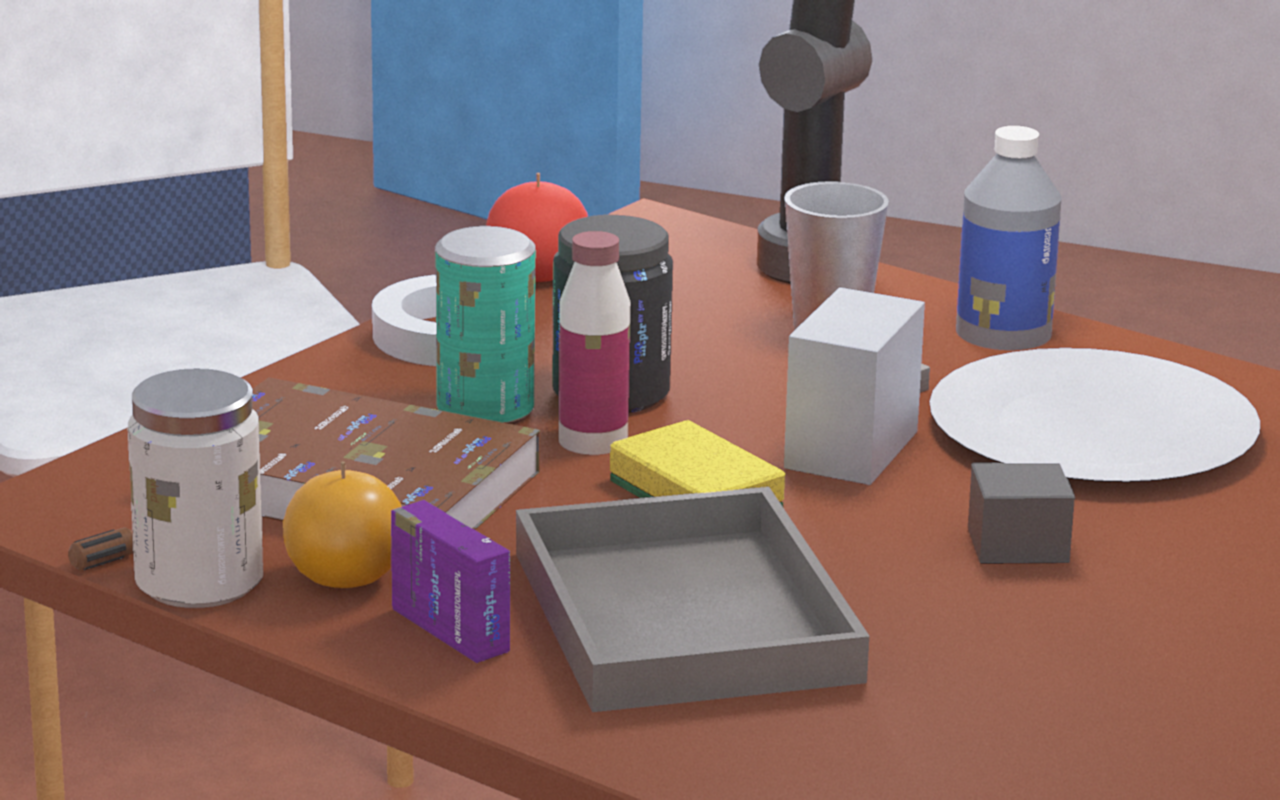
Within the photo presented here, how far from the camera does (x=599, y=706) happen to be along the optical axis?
70.60 inches

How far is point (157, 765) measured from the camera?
11.433ft

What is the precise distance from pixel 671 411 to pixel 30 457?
1.127 metres

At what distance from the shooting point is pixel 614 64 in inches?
189.15

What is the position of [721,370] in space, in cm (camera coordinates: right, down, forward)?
(5.7, -2.1, 224.6)

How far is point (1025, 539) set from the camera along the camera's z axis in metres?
1.967

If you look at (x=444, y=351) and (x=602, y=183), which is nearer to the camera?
(x=444, y=351)

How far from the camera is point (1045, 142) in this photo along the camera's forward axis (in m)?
4.969

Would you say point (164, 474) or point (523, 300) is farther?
point (523, 300)

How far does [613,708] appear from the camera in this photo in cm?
179.6

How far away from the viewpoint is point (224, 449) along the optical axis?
1861 millimetres

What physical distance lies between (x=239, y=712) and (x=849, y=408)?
5.502 feet

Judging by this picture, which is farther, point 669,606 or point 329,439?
point 329,439

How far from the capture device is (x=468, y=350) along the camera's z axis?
2.123 metres

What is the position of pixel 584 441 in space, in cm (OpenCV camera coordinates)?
(-3.6, 2.7, 210.9)

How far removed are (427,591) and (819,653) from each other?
0.233 metres

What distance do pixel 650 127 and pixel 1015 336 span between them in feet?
9.697
